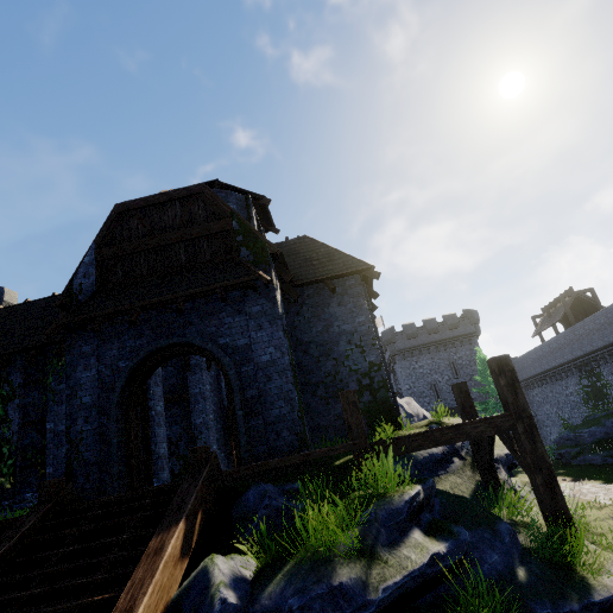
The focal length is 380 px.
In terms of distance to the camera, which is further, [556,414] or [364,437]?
[556,414]

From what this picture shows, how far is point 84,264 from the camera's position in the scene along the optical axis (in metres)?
12.2

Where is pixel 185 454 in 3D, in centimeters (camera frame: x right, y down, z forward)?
(-577, 715, 1806)

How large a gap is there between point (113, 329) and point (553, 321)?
125 feet

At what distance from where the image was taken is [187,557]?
17.7 ft

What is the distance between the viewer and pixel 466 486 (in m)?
8.91

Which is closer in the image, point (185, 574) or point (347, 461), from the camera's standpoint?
point (185, 574)

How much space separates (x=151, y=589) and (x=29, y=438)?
12291mm

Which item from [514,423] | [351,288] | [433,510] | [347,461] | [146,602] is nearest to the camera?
[146,602]

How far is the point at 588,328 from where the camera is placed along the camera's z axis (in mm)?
30481

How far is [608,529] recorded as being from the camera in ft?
36.5

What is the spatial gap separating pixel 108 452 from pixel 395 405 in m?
8.84

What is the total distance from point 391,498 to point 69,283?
37.7 feet

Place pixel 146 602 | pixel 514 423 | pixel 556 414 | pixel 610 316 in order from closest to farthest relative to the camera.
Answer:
pixel 146 602, pixel 514 423, pixel 610 316, pixel 556 414

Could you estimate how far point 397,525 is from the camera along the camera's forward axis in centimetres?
486

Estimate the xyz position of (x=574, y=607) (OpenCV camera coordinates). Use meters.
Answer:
(3.41, 3.84, 4.54)

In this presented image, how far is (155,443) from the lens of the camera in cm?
1294

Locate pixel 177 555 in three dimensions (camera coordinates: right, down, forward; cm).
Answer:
(-179, 347, 515)

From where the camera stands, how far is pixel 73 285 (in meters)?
12.0

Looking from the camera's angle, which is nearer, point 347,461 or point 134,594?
point 134,594

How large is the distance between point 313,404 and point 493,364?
6.97 metres

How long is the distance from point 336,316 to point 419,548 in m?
9.52

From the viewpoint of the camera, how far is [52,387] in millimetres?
13973
